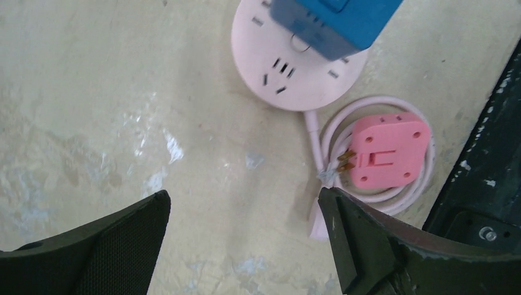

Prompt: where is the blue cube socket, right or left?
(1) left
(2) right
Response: (2)

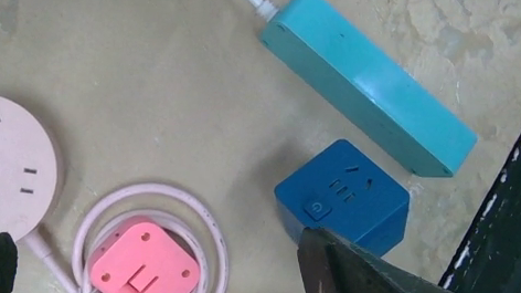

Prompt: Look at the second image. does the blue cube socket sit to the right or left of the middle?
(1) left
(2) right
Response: (2)

